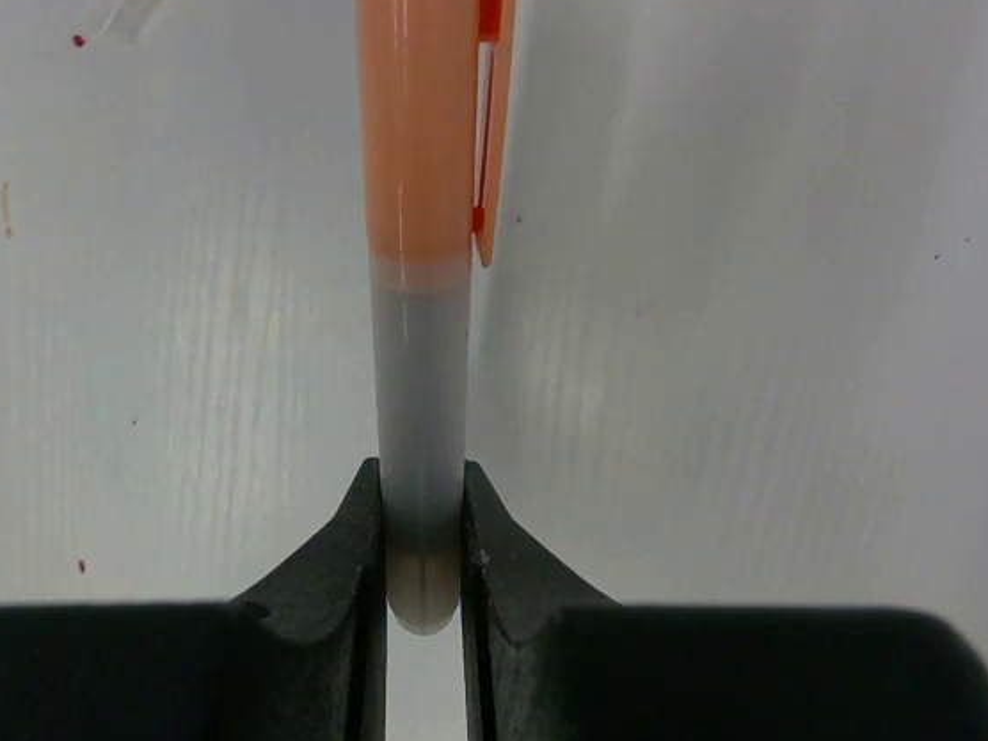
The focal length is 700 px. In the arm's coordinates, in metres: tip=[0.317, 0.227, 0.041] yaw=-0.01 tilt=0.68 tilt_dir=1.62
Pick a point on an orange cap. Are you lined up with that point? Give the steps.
Orange cap: at (430, 6)
Spot straight below the gripper: (424, 477)
Error right in the picture ≈ 0.004 m
Error up in the picture ≈ 0.073 m
Picture right, in the arm's axes = (cos(yaw), sin(yaw)) = (cos(-0.01), sin(-0.01)) = (1.000, -0.010)
Picture up, in the arm's axes = (-sin(yaw), cos(yaw)) = (0.010, 1.000)
Move = error right · picture right + error up · picture up = 0.004 · (1.000, -0.010) + 0.073 · (0.010, 1.000) = (0.005, 0.073) m
Goal = tip + move = (0.317, 0.227) + (0.005, 0.073) = (0.322, 0.300) m
Length of the move = √(0.005² + 0.073²) = 0.073 m
Lined up (within 0.02 m)? 0.073 ≥ 0.02, so no
